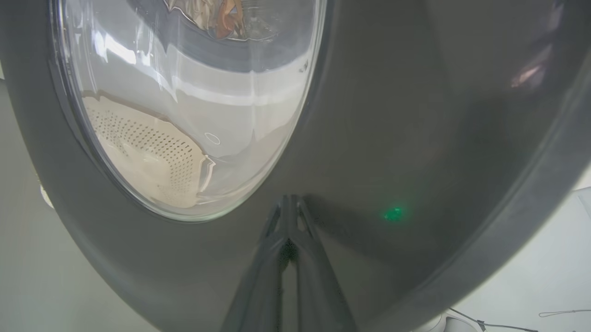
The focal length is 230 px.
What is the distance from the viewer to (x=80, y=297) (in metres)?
0.390

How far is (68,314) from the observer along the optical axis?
36.4cm

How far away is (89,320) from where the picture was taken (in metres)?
0.383
